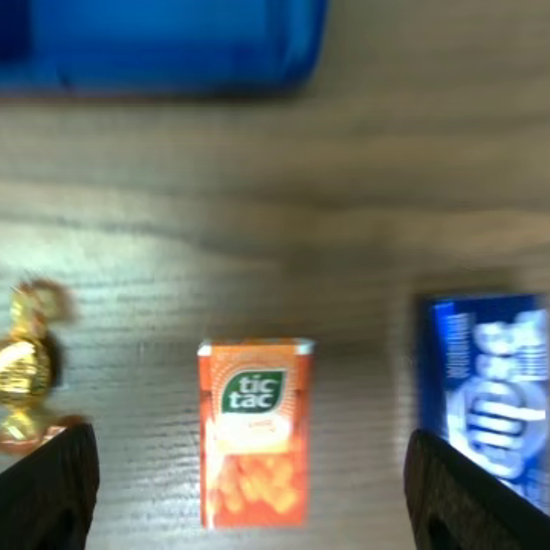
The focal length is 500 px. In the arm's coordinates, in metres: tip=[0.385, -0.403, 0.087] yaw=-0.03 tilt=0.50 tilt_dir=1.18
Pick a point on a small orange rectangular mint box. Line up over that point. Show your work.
Small orange rectangular mint box: pixel (252, 431)
Going straight down, the gripper lands at: (215, 381)
Offset right in the image ≈ 0.013 m
Offset up in the image ≈ -0.018 m
Image right, in the arm's axes = (cos(yaw), sin(yaw)) = (cos(-0.03), sin(-0.03)) = (1.000, -0.030)
Image up, in the arm's axes = (-sin(yaw), cos(yaw)) = (0.030, 1.000)
Move = offset right · image right + offset up · image up = 0.013 · (1.000, -0.030) + (-0.018) · (0.030, 1.000) = (0.012, -0.018) m
Target = tip + move = (0.385, -0.403) + (0.012, -0.018) = (0.397, -0.421) m
Length of the move = √(0.012² + (-0.018)²) = 0.022 m
Lined up before moving (within 0.02 m)? 0.022 ≥ 0.02, so no
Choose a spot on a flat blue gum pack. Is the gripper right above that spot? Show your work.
Flat blue gum pack: pixel (489, 393)
Going straight down, the gripper lands at: (215, 381)
Offset right in the image ≈ 0.092 m
Offset up in the image ≈ -0.003 m
Image right, in the arm's axes = (cos(yaw), sin(yaw)) = (cos(-0.03), sin(-0.03)) = (1.000, -0.030)
Image up, in the arm's axes = (-sin(yaw), cos(yaw)) = (0.030, 1.000)
Move = offset right · image right + offset up · image up = 0.092 · (1.000, -0.030) + (-0.003) · (0.030, 1.000) = (0.092, -0.006) m
Target = tip + move = (0.385, -0.403) + (0.092, -0.006) = (0.477, -0.409) m
Length of the move = √(0.092² + (-0.006)²) = 0.092 m
Lined up (within 0.02 m)? 0.092 ≥ 0.02, so no
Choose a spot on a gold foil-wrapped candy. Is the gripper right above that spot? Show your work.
Gold foil-wrapped candy: pixel (17, 367)
Going straight down, the gripper lands at: (215, 381)
Offset right in the image ≈ -0.069 m
Offset up in the image ≈ 0.002 m
Image right, in the arm's axes = (cos(yaw), sin(yaw)) = (cos(-0.03), sin(-0.03)) = (1.000, -0.030)
Image up, in the arm's axes = (-sin(yaw), cos(yaw)) = (0.030, 1.000)
Move = offset right · image right + offset up · image up = -0.069 · (1.000, -0.030) + 0.002 · (0.030, 1.000) = (-0.069, 0.004) m
Target = tip + move = (0.385, -0.403) + (-0.069, 0.004) = (0.316, -0.399) m
Length of the move = √((-0.069)² + 0.004²) = 0.069 m
Lined up (within 0.02 m)? 0.069 ≥ 0.02, so no
